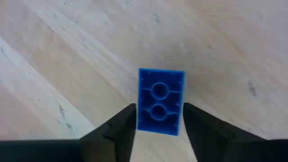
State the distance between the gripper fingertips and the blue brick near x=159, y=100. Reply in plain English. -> Something like 1.1 centimetres.
